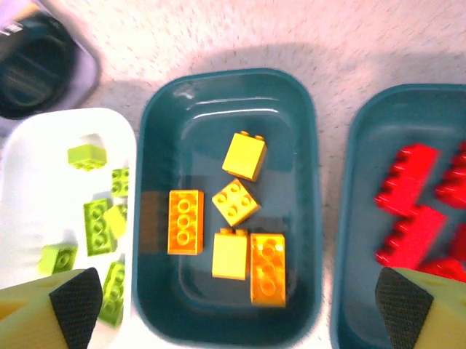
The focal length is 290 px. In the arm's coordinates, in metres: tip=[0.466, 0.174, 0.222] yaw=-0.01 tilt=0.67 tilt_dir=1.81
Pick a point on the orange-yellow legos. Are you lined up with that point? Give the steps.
Orange-yellow legos: at (185, 222)
Spot straight below the gripper: (275, 249)
Offset right in the picture ≈ -0.094 m
Offset up in the picture ≈ 0.028 m
Picture right, in the arm's axes = (cos(yaw), sin(yaw)) = (cos(-0.01), sin(-0.01)) = (1.000, -0.010)
Picture up, in the arm's axes = (-sin(yaw), cos(yaw)) = (0.010, 1.000)
Move = offset right × picture right + offset up × picture up = -0.094 × (1.000, -0.010) + 0.028 × (0.010, 1.000) = (-0.094, 0.029) m
Target = tip + move = (0.466, 0.174) + (-0.094, 0.029) = (0.372, 0.203) m
Distance to move = √((-0.094)² + 0.029²) = 0.098 m
Lined up (within 0.02 m)? 0.098 ≥ 0.02, so no
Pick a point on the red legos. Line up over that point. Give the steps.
Red legos: at (416, 234)
Spot straight below the gripper: (275, 249)
Offset right in the picture ≈ 0.119 m
Offset up in the picture ≈ 0.013 m
Picture right, in the arm's axes = (cos(yaw), sin(yaw)) = (cos(-0.01), sin(-0.01)) = (1.000, -0.010)
Picture up, in the arm's axes = (-sin(yaw), cos(yaw)) = (0.010, 1.000)
Move = offset right × picture right + offset up × picture up = 0.119 × (1.000, -0.010) + 0.013 × (0.010, 1.000) = (0.119, 0.012) m
Target = tip + move = (0.466, 0.174) + (0.119, 0.012) = (0.585, 0.186) m
Distance to move = √(0.119² + 0.012²) = 0.120 m
Lined up already (within 0.02 m)? 0.120 ≥ 0.02, so no
